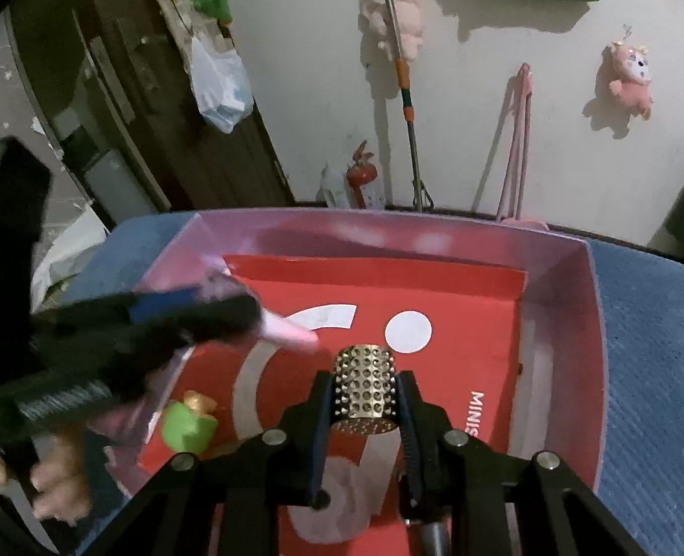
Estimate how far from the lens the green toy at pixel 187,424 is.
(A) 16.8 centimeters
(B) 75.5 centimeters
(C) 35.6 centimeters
A
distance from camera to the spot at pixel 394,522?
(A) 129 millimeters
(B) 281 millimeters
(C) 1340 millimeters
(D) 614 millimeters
A
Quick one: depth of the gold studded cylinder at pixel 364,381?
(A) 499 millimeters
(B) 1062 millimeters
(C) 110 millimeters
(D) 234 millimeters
C
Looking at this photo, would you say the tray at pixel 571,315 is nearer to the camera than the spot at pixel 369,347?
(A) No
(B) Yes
A
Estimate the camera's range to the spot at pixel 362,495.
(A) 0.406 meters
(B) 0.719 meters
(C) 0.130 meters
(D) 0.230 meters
C
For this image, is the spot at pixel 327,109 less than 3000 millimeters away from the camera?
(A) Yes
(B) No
A
